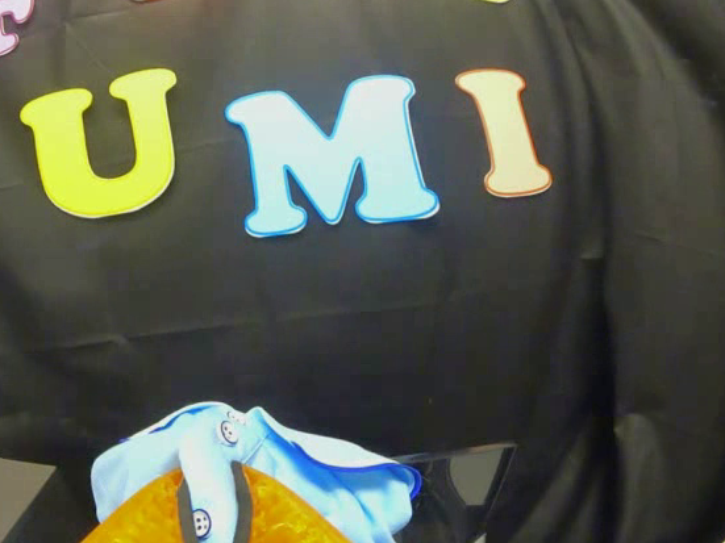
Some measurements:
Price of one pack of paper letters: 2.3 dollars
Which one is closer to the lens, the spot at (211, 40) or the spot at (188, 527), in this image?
The spot at (188, 527).

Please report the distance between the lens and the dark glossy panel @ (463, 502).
34 cm.

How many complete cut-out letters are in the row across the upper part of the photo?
There are three complete letters in the row.

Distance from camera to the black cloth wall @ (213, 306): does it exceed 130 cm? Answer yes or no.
No.

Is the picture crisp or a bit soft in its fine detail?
A bit soft

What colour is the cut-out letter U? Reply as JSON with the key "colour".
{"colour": "yellow"}

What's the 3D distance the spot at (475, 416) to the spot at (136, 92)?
105 cm.

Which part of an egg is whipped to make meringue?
The egg white

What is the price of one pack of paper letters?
2.3 dollars

